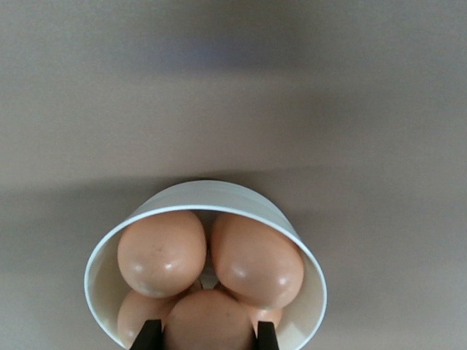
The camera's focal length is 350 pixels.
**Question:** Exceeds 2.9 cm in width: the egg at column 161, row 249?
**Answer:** Yes

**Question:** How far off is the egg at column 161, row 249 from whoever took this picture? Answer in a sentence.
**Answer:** The egg at column 161, row 249 appears at a camera distance of 15.3 cm.

